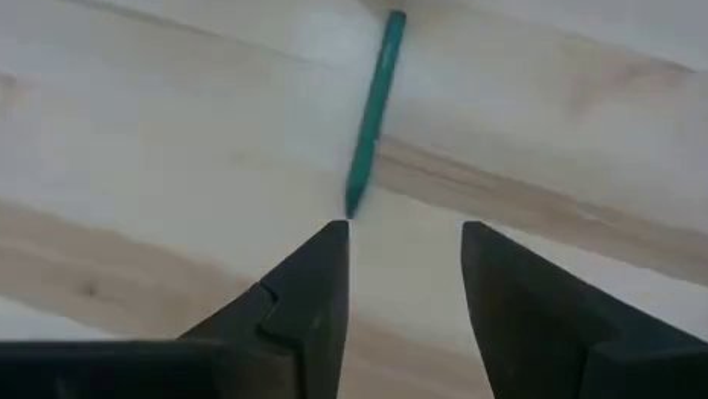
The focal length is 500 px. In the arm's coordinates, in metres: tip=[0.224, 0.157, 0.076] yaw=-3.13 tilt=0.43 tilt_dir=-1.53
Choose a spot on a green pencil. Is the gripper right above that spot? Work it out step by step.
Green pencil: pixel (363, 160)
Where the gripper would land: (387, 216)
Gap right in the picture ≈ -0.011 m
Gap up in the picture ≈ 0.023 m
Picture right, in the arm's axes = (cos(yaw), sin(yaw)) = (cos(-3.13), sin(-3.13)) = (-1.000, -0.012)
Picture up, in the arm's axes = (-sin(yaw), cos(yaw)) = (0.012, -1.000)
Move = gap right × picture right + gap up × picture up = -0.011 × (-1.000, -0.012) + 0.023 × (0.012, -1.000) = (0.011, -0.023) m
Target = tip + move = (0.224, 0.157) + (0.011, -0.023) = (0.235, 0.134) m
Length of the move = √(0.011² + (-0.023)²) = 0.025 m
Lined up (within 0.02 m)? 0.025 ≥ 0.02, so no
